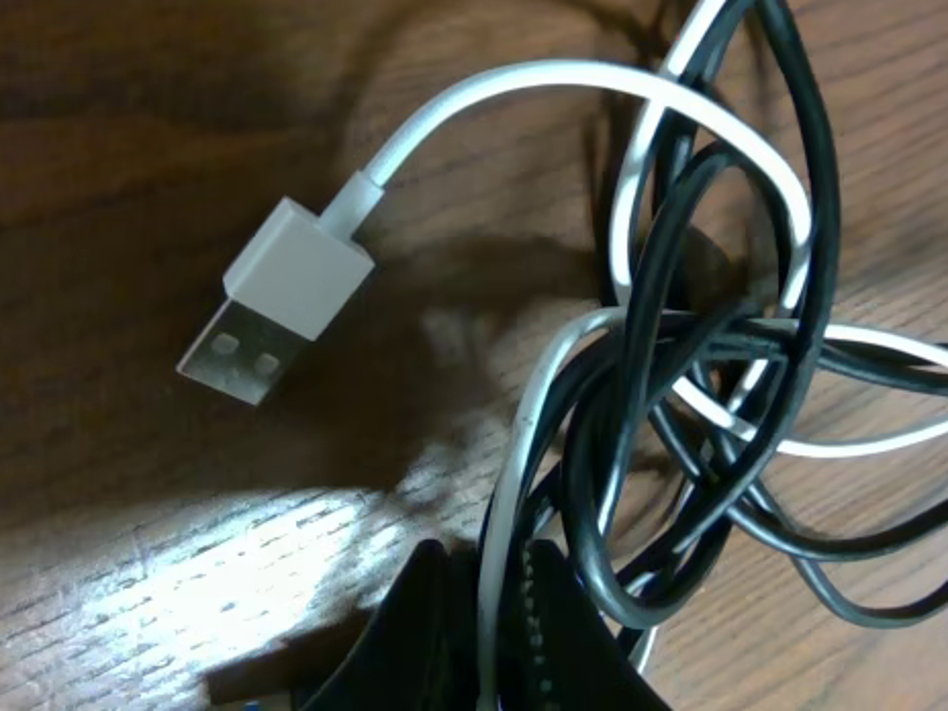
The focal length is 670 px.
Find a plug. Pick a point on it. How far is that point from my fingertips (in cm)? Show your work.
Where the fingertips would meet: pixel (482, 579), depth ≈ 9.5 cm
Plug: pixel (295, 274), depth ≈ 8.6 cm
Forward = object depth - fingertip depth = 8.6 - 9.5 = -0.9 cm
Right of the fingertips ≈ -2.4 cm
Down from the fingertips ≈ -4.3 cm
Straight-line distance = sqrt(forward^2 + right^2 + down^2) = sqrt((-0.9)^2 + (-2.4)^2 + (-4.3)^2) = 5.0 cm
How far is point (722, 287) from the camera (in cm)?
12.8
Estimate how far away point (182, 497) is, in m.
0.094
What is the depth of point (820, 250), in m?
0.113
